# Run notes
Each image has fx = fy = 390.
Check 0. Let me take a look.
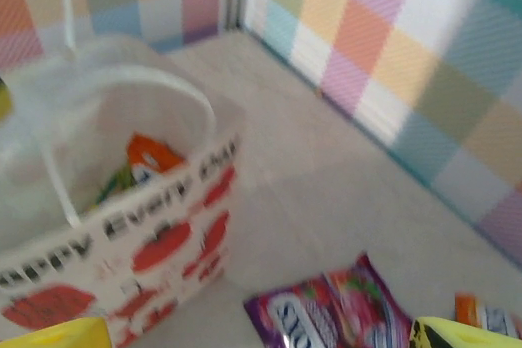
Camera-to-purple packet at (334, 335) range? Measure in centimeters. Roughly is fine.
42 centimetres
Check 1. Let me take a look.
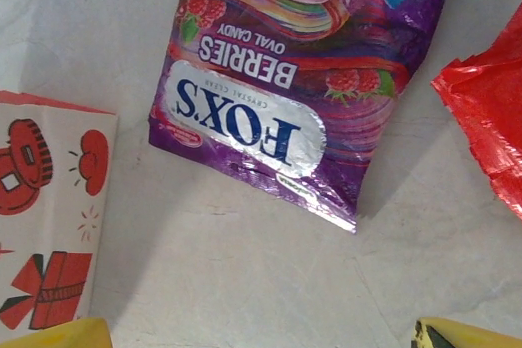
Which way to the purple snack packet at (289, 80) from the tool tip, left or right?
right
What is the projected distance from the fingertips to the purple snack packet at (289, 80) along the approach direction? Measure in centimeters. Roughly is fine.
11 centimetres
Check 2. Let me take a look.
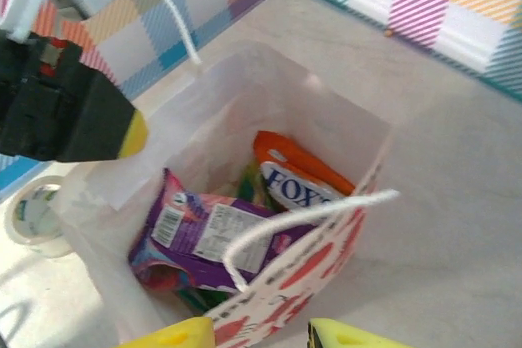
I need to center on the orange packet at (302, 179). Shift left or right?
right
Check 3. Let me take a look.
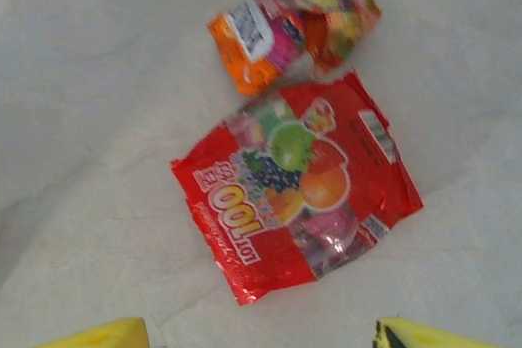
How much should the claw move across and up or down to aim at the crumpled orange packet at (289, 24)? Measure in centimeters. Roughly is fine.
right by 3 centimetres and up by 5 centimetres
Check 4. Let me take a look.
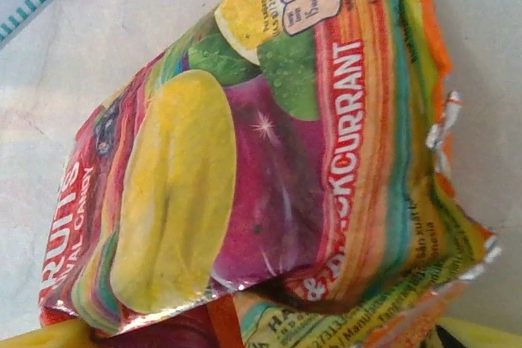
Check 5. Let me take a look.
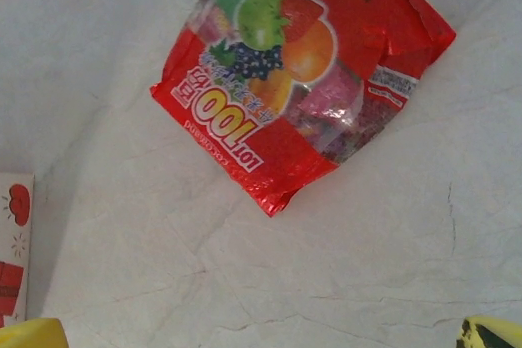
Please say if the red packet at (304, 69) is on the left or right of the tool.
right
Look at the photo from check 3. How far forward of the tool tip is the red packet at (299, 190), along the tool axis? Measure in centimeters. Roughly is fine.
20 centimetres
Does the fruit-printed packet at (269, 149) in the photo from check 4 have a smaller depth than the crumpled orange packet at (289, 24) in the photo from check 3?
yes
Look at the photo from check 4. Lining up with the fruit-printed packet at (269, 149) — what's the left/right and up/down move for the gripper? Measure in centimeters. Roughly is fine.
right by 0 centimetres and up by 5 centimetres
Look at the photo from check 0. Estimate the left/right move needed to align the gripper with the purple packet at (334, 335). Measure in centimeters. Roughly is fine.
right by 8 centimetres
